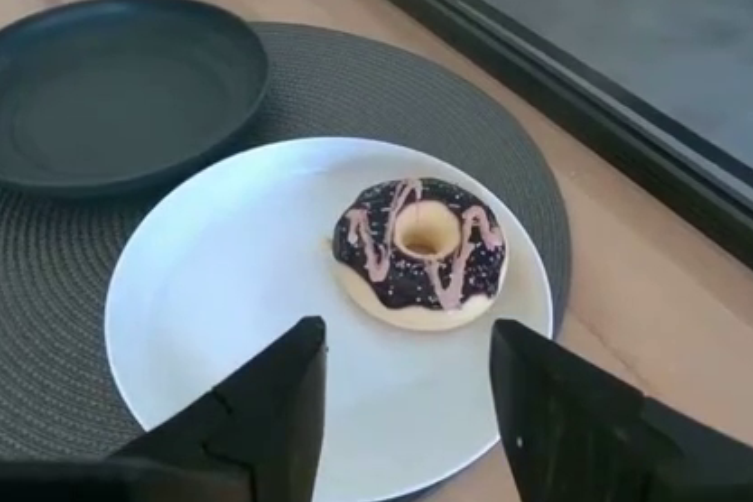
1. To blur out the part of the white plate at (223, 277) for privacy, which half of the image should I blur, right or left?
Left
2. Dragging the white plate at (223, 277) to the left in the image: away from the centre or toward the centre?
Away from the centre
